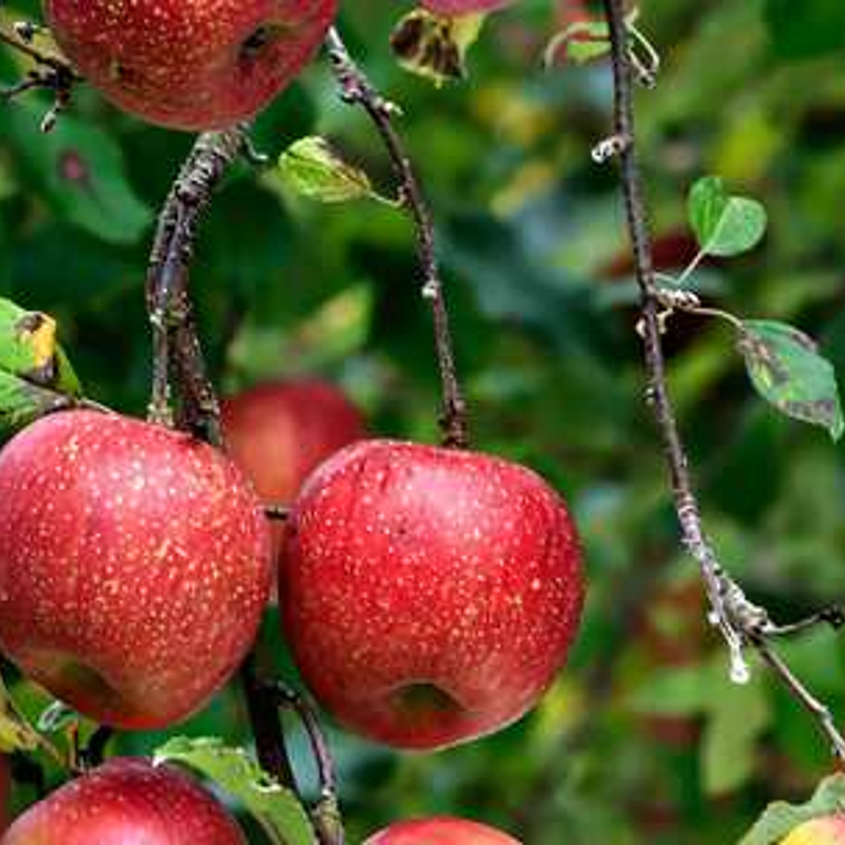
Give the true size of the bare twig at (418, 218) along its longest axis. (Unit: cm)
11.0 cm
Tell me the distance between the ripe red apple at (120, 565) and the bare twig at (418, 218). (Unit: cm)
11.8 cm
Please report the distance between the lens and the ripe red apple at (120, 565). (Unit: cm)
96.0 cm
